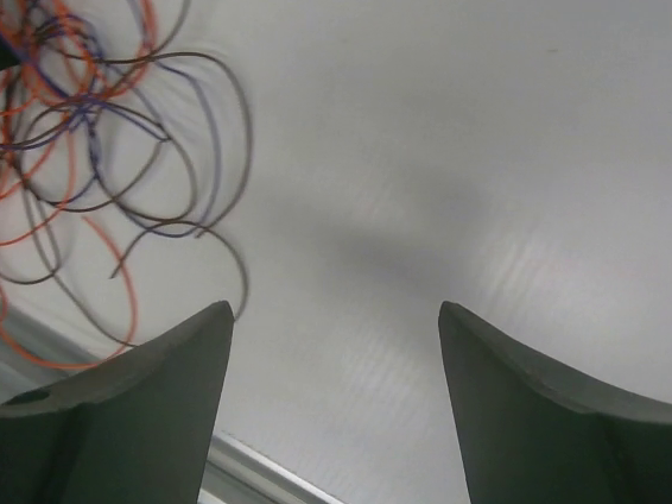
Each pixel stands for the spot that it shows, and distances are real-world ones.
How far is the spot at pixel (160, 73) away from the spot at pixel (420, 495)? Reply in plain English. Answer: My estimate is 28.0 centimetres.
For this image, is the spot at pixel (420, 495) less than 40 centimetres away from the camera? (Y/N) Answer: Y
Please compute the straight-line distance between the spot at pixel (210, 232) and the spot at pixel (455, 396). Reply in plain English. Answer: Roughly 17.7 centimetres in a straight line.
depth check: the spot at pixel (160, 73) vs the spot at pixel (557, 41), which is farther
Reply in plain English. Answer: That's the spot at pixel (160, 73).
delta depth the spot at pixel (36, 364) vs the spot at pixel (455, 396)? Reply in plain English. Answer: 16.1 centimetres farther.
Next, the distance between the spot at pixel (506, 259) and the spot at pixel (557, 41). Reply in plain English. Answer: 10.9 centimetres or so.
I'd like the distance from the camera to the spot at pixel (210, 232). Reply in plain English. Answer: Around 26.5 centimetres.
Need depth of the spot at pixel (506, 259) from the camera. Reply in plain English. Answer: Roughly 23.7 centimetres from the viewpoint.
